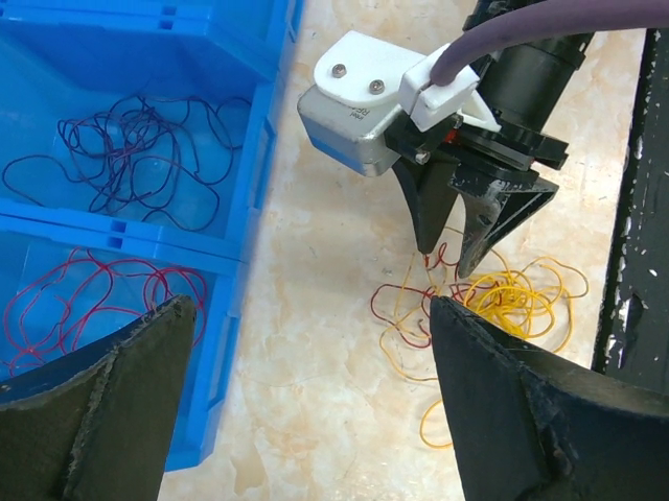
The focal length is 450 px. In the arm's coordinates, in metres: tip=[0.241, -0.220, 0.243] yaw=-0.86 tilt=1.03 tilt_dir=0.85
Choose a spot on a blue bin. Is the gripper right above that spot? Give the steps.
Blue bin: at (46, 60)
Going straight down, the gripper lands at: (373, 313)
Gap right in the image: about -0.268 m
Gap up in the image: about 0.214 m
Image right, in the arm's axes = (cos(yaw), sin(yaw)) = (cos(-0.86), sin(-0.86)) = (0.652, -0.758)
Image up, in the arm's axes = (-sin(yaw), cos(yaw)) = (0.758, 0.652)
Move = gap right * image right + gap up * image up = -0.268 * (0.652, -0.758) + 0.214 * (0.758, 0.652) = (-0.013, 0.343) m
Goal = tip + move = (0.241, -0.220) + (-0.013, 0.343) = (0.228, 0.123) m
Distance to move = sqrt((-0.013)^2 + 0.343^2) = 0.343 m
Lined up (within 0.02 m)? 0.343 >= 0.02, so no
